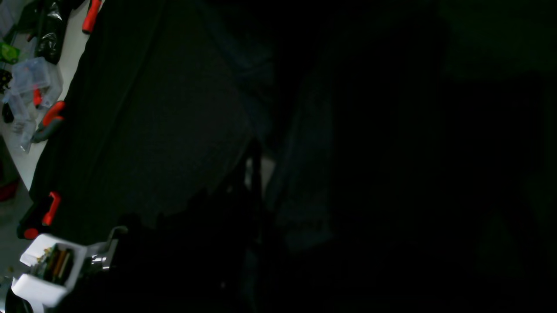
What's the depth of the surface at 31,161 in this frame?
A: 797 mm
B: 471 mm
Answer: B
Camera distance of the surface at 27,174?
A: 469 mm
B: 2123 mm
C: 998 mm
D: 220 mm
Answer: A
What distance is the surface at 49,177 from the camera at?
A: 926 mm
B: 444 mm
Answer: B
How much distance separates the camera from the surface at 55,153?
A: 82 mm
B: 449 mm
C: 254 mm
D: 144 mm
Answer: B
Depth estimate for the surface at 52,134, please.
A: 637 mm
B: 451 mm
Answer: B
